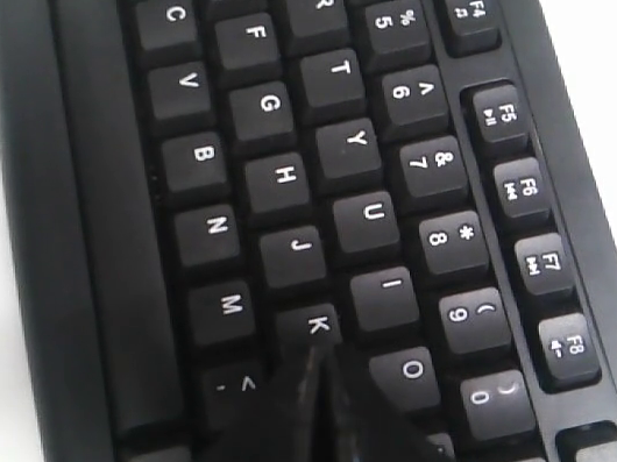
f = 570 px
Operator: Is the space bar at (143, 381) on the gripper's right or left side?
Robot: Left
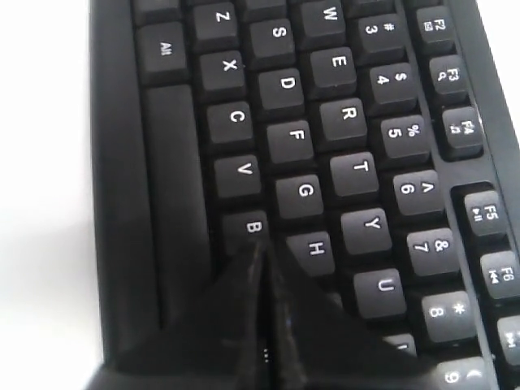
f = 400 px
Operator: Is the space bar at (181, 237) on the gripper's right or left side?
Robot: Left
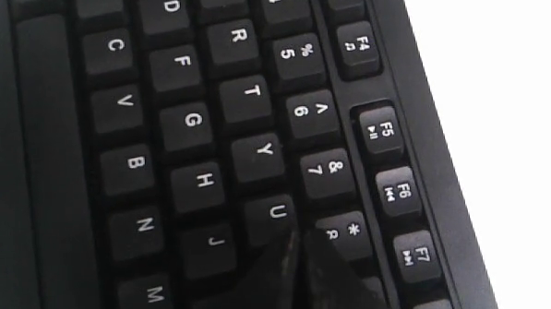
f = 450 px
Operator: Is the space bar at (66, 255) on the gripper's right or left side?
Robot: Left
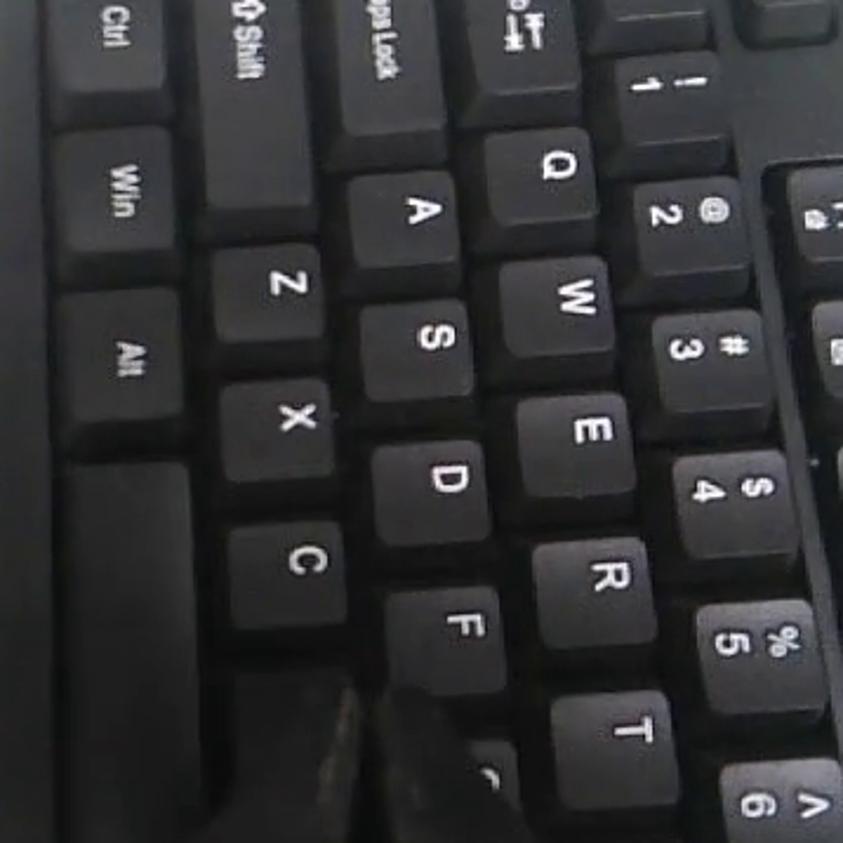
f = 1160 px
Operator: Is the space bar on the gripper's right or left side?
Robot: Left
